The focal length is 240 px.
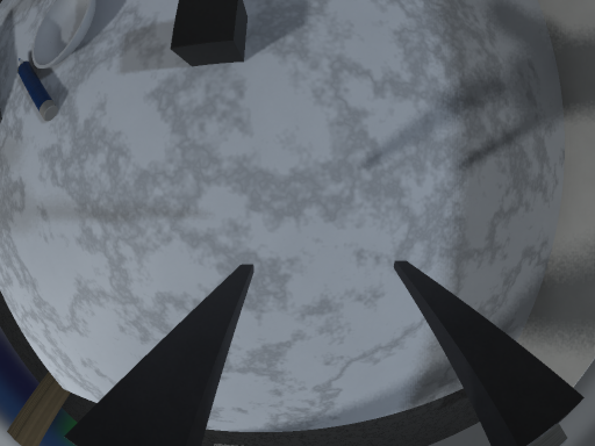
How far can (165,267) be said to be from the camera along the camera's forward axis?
0.167 metres

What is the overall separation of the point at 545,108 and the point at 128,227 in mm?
413

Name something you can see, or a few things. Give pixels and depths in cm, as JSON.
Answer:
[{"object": "cube", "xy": [209, 31], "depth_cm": 9.1}]

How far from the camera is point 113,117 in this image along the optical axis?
13.0 centimetres

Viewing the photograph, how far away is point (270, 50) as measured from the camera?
0.126m

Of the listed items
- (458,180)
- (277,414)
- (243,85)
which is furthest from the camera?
(277,414)

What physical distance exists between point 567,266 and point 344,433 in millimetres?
2644

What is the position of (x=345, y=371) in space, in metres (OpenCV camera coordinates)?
(0.049, 0.150, 0.211)

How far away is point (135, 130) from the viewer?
0.444ft

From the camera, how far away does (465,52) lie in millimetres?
126

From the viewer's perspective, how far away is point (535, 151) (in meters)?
0.151

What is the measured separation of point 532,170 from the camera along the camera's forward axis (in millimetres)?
157

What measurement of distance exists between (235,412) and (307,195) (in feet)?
0.921

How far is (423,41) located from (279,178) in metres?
0.150

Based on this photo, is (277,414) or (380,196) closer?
(380,196)

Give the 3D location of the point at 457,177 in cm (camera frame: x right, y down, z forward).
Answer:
(12.3, -3.5, 15.7)

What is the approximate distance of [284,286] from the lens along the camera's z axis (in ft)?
0.577

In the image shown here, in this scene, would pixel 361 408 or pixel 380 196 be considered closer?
pixel 380 196
